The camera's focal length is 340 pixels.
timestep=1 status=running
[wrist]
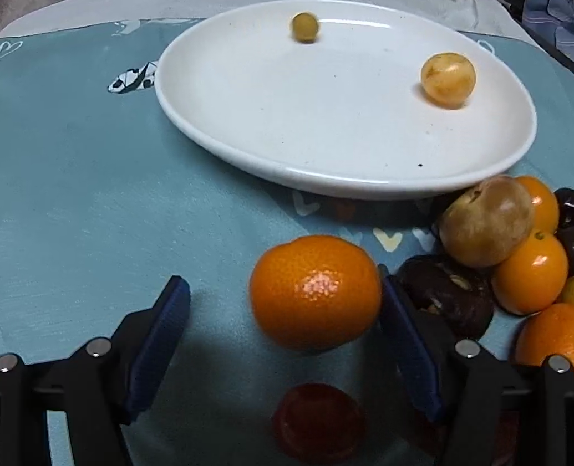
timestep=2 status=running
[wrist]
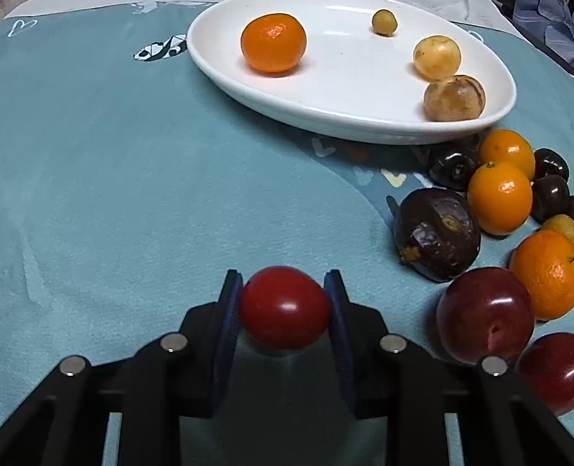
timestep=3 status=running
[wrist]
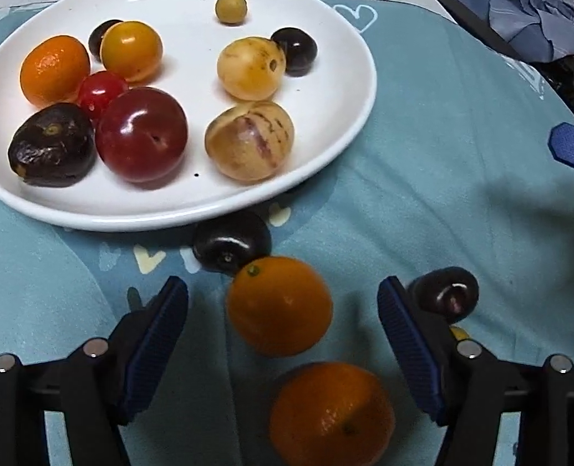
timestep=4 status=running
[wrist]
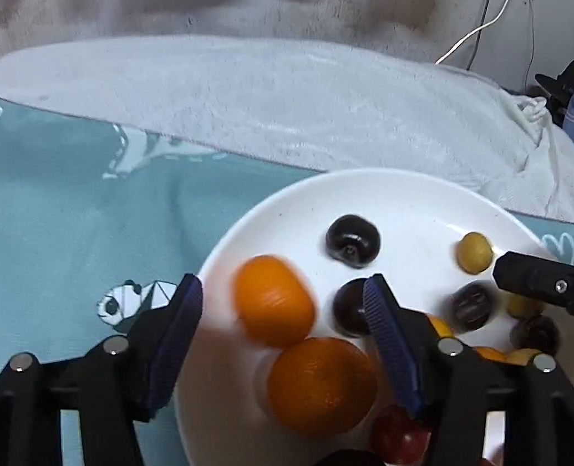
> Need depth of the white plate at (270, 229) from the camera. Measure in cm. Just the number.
19.1
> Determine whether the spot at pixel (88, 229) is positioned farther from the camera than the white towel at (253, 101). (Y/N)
N.
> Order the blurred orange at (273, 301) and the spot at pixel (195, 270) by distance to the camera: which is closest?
blurred orange at (273, 301)
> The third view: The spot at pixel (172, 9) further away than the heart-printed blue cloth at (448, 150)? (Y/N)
Y.
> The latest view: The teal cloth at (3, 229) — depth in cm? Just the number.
17.9
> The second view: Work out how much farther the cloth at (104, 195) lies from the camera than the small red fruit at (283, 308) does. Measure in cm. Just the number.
5.5
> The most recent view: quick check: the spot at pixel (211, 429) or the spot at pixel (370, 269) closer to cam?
spot at pixel (211, 429)
